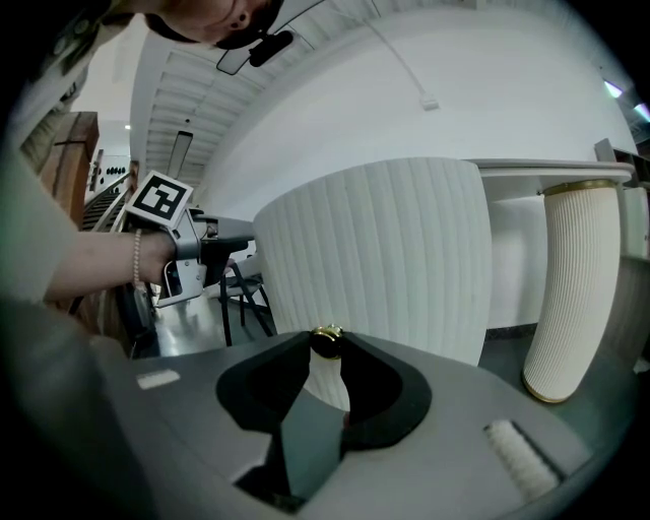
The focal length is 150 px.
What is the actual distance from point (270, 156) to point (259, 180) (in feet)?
0.763

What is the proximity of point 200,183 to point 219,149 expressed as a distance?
971 mm

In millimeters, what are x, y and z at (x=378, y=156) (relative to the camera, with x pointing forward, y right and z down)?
(714, 268, -540)

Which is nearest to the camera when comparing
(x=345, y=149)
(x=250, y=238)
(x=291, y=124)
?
(x=250, y=238)

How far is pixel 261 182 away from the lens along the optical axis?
4.018 feet

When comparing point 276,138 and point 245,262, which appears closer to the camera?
point 245,262

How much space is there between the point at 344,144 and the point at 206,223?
36.51 inches

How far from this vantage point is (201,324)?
139.3cm

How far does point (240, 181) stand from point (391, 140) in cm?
148.6

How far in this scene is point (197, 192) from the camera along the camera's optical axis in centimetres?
232.2

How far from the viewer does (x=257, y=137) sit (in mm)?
1194

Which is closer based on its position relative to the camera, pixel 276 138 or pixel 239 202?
pixel 276 138

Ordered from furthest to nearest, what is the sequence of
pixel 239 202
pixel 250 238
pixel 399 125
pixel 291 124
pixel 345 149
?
pixel 239 202 > pixel 291 124 > pixel 345 149 > pixel 399 125 > pixel 250 238

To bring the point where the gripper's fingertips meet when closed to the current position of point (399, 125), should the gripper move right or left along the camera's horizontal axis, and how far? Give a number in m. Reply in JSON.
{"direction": "right", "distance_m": 0.383}

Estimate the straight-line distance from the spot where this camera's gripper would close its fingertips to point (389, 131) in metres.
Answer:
0.969

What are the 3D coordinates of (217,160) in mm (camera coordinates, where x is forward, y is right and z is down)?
(1700, -1570, -1384)

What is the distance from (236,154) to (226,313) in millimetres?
1687

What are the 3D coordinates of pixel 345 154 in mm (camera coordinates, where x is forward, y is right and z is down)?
(805, 104, -608)

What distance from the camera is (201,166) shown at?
207.5 centimetres

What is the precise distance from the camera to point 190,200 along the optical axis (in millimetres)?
2672

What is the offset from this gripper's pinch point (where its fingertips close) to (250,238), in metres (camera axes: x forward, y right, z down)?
(0.114, -0.112, -0.083)

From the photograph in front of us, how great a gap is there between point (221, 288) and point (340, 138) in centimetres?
118.9

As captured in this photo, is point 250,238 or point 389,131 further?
point 389,131

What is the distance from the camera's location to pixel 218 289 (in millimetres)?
905

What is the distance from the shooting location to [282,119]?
1003 mm

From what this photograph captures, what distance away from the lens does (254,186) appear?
1.288 meters
